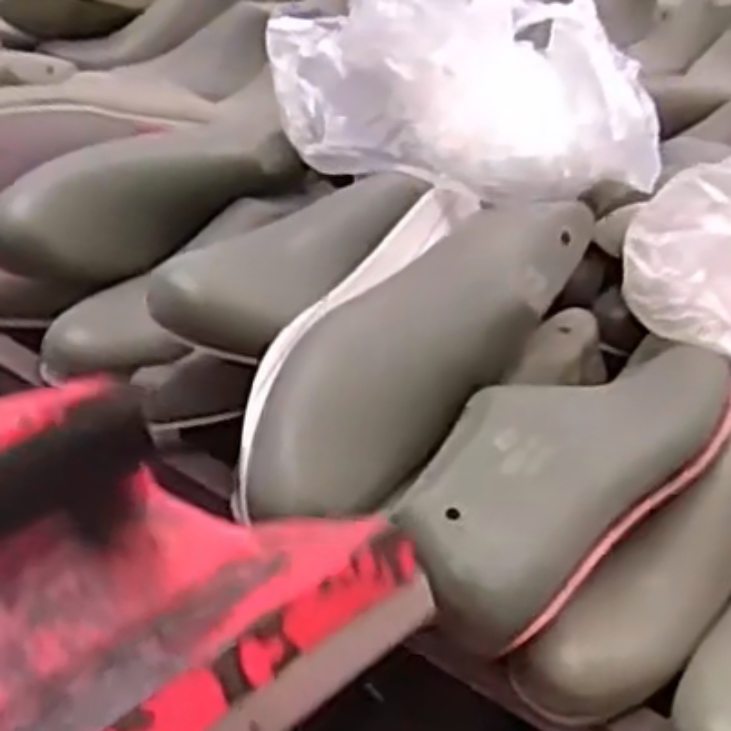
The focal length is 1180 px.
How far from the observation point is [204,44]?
1190 mm

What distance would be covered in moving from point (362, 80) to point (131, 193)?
174 millimetres

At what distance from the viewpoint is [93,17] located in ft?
3.740

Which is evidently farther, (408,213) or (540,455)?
(408,213)

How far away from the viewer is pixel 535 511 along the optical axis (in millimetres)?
595

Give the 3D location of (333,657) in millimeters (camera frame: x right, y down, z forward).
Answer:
(-11, 101, 417)

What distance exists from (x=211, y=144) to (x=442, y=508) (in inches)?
13.60

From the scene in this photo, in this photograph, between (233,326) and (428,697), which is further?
(428,697)

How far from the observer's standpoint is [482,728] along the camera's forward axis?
829 mm

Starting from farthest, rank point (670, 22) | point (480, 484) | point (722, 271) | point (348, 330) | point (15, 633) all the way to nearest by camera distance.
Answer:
point (670, 22) > point (722, 271) > point (348, 330) > point (480, 484) > point (15, 633)

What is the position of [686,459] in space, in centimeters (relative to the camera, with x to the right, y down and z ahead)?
(17.0, 4.9, 64.4)

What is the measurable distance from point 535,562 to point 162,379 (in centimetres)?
25.7

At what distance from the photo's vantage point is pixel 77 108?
0.827m

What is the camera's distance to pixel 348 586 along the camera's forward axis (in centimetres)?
42.6

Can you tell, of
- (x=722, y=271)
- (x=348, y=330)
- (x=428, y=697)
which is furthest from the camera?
(x=428, y=697)

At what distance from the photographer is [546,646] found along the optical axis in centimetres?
59.4

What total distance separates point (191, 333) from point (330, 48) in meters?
0.252

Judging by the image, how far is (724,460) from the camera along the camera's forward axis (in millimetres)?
663

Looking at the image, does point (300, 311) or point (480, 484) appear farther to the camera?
point (300, 311)

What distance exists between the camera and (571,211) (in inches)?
28.68

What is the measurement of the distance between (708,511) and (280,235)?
0.962 feet

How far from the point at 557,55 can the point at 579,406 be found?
0.277m

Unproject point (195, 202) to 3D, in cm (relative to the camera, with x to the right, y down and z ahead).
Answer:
(-11.8, -11.3, 81.4)
